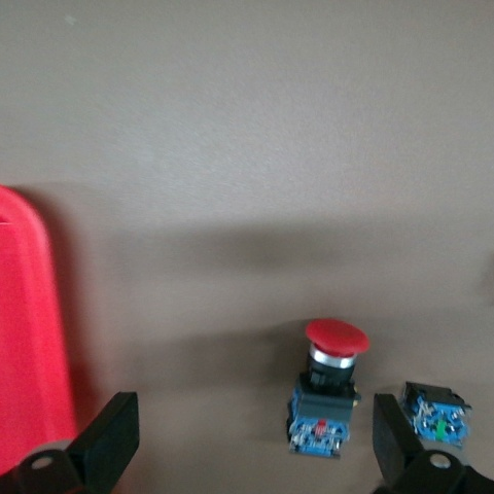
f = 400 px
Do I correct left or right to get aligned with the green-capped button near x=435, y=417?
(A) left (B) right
B

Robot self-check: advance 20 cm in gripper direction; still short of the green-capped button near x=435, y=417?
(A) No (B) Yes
A

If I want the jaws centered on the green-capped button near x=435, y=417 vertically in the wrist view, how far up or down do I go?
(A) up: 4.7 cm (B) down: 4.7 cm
B

